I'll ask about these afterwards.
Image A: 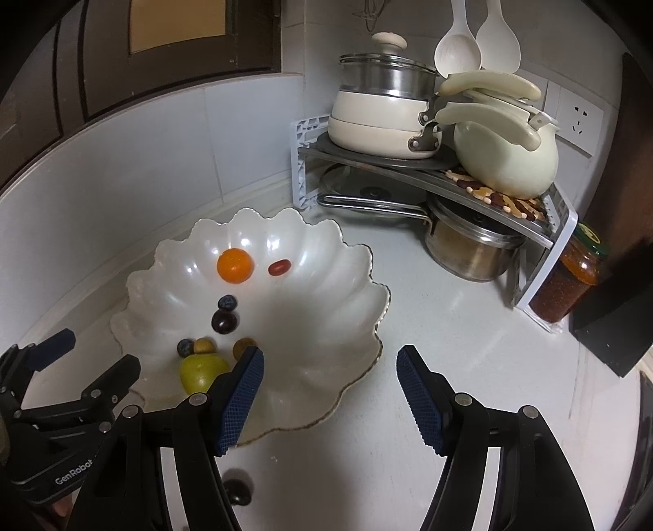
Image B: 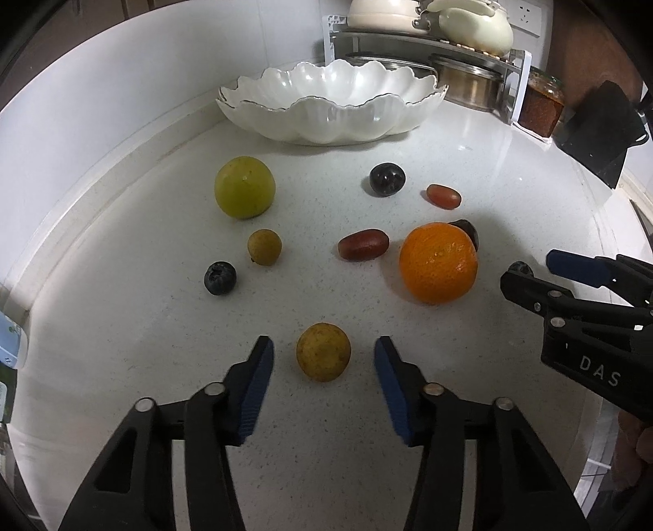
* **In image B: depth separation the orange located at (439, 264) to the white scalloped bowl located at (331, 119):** 6.7 cm
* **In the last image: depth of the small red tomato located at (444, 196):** 17.4 cm
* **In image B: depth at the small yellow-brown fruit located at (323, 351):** 10.7 cm
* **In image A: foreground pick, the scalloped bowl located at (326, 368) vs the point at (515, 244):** The scalloped bowl located at (326, 368)
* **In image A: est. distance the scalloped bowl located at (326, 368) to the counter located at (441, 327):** 14.7 cm
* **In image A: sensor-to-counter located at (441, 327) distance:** 27.4 cm
